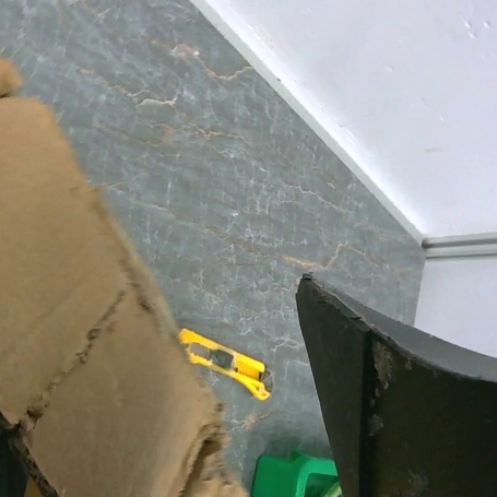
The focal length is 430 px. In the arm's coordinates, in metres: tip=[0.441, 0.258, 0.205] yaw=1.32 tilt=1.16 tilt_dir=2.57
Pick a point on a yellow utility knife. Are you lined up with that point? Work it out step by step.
Yellow utility knife: pixel (250, 371)
Going straight down, the gripper lands at: (24, 299)
Gap right in the image ≈ 0.215 m
Gap up in the image ≈ -0.068 m
Image right, in the arm's axes = (cos(yaw), sin(yaw)) = (cos(1.32), sin(1.32)) = (0.248, 0.969)
Image up, in the arm's axes = (-sin(yaw), cos(yaw)) = (-0.969, 0.248)
Move = gap right × image right + gap up × image up = 0.215 × (0.248, 0.969) + (-0.068) × (-0.969, 0.248) = (0.119, 0.191) m
New position = tip + move = (0.441, 0.258) + (0.119, 0.191) = (0.560, 0.449) m
Distance to move = √(0.119² + 0.191²) = 0.225 m
Lined up (within 0.02 m)? 0.225 ≥ 0.02, so no
